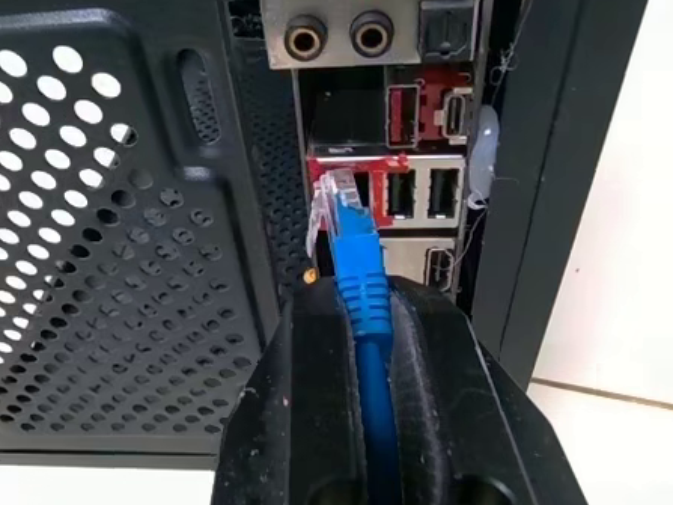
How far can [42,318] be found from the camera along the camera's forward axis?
0.474ft

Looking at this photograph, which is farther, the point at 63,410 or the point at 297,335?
the point at 63,410

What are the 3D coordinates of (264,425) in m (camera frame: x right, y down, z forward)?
(-0.008, 0.019, 0.064)

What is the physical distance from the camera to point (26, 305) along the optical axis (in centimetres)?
14.1

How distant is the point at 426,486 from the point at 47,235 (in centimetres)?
9.7

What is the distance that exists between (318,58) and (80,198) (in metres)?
0.06

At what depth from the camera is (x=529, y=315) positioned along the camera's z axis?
14.8 centimetres

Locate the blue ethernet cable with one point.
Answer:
(363, 297)

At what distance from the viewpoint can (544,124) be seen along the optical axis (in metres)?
0.11

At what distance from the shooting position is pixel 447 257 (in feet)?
0.44

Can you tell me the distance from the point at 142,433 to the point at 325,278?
0.416 feet

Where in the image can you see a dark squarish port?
[345, 116]

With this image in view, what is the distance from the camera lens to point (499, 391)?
0.222ft

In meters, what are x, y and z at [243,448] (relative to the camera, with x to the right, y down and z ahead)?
(-0.010, 0.021, 0.062)

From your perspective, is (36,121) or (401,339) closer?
(401,339)

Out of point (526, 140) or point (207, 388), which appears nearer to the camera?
point (526, 140)

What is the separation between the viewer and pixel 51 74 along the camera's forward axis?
97 millimetres

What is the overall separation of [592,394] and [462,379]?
171mm

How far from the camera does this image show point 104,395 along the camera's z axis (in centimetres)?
17.0
